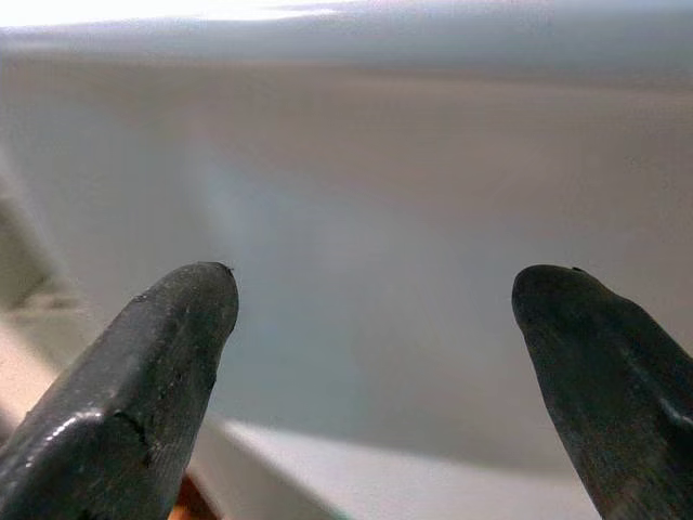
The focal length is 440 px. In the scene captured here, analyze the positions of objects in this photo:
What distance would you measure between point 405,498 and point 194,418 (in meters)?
0.158

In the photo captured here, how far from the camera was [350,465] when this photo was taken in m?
0.216

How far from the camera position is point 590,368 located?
7.2cm

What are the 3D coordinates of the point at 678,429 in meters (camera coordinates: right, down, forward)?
(0.043, 0.022, 0.055)

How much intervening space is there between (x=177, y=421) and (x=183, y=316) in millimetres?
16

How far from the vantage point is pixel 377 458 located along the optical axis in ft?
0.703

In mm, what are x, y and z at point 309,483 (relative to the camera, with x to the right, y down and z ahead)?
(-17, 112, 215)

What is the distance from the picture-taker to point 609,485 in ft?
0.220

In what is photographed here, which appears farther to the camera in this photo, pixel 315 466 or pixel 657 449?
pixel 315 466

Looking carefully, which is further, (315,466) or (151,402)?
(315,466)

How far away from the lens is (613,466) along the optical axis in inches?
2.59

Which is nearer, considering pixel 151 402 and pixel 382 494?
pixel 151 402

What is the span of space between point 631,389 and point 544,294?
1.07 inches

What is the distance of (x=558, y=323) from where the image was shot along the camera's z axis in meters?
0.081

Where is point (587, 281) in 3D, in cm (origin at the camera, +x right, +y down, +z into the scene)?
(4.8, 0.5, 8.4)

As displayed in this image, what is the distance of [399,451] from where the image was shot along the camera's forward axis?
0.698 feet

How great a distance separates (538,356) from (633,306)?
21 mm

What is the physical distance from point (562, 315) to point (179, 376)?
6.7 centimetres

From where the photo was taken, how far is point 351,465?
0.709 ft

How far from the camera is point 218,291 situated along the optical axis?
84mm

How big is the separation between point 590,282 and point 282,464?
19.0 cm
